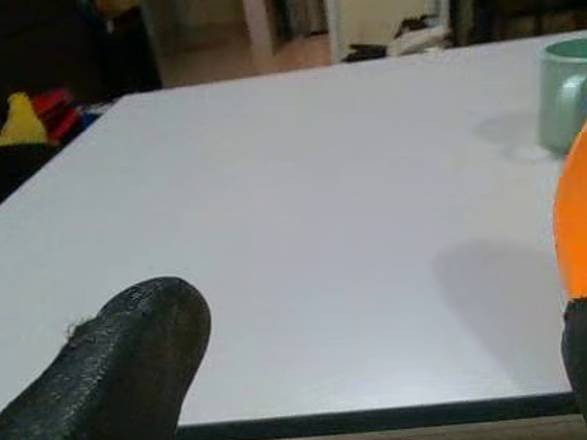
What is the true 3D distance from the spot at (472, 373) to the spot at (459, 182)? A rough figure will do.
221 mm.
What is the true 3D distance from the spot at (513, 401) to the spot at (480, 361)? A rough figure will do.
30 mm.
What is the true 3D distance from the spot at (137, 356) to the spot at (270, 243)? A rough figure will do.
366 mm.
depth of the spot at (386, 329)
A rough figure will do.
329 mm.
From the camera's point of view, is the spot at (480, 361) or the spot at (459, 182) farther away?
The spot at (459, 182).
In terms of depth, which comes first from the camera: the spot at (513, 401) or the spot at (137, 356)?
The spot at (137, 356).
